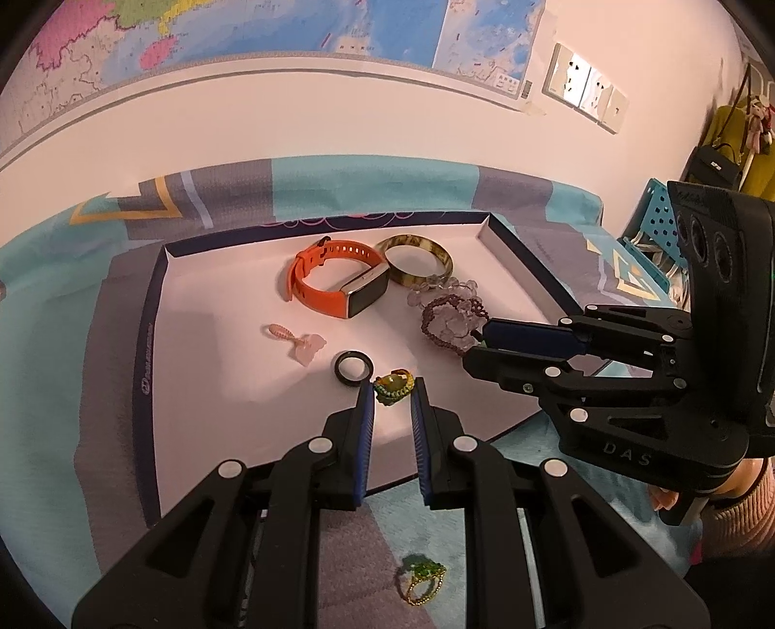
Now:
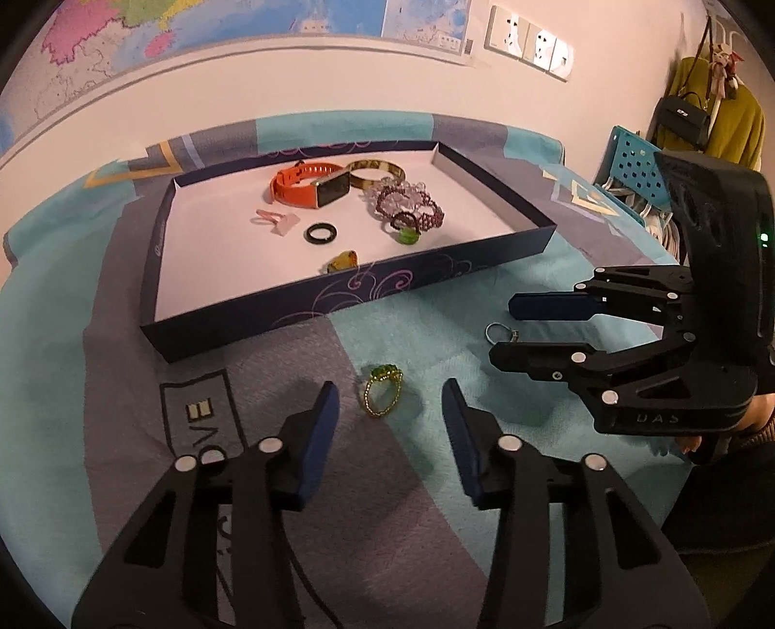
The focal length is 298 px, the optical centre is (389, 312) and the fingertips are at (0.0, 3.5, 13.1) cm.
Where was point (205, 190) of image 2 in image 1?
[204, 263]
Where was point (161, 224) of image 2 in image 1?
[148, 327]
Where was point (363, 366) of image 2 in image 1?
[405, 557]
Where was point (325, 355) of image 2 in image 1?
[363, 545]
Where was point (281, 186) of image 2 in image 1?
[302, 282]
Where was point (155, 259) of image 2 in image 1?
[144, 399]
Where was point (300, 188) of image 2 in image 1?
[327, 294]
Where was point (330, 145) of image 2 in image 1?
[364, 215]
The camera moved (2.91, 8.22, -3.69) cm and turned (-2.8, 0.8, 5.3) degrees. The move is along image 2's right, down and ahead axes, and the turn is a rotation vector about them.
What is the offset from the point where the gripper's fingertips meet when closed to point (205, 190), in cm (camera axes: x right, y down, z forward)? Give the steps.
Same point in image 1: (204, 263)
Lens distortion: too large to triangulate
Depth by eye ≈ 22.4 cm
Right of the camera ≈ -17.4 cm
Down from the camera ≈ -11.5 cm
Offset = (right, down, depth) − fingertips = (-17.4, -11.5, 22.4) − (0.0, 3.5, 13.1) = (-17.4, -15.0, 9.3) cm
If I closed now, would that point be between the fingertips? no
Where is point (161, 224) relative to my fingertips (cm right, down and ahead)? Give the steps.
Same point in image 1: (148, 327)
Lens distortion: too large to triangulate
Depth by eye ≈ 16.2 cm
Right of the camera ≈ -16.6 cm
Down from the camera ≈ -6.4 cm
Offset = (right, down, depth) − fingertips = (-16.6, -6.4, 16.2) − (0.0, 3.5, 13.1) = (-16.6, -9.9, 3.1) cm
If I closed now, would that point be between the fingertips? no
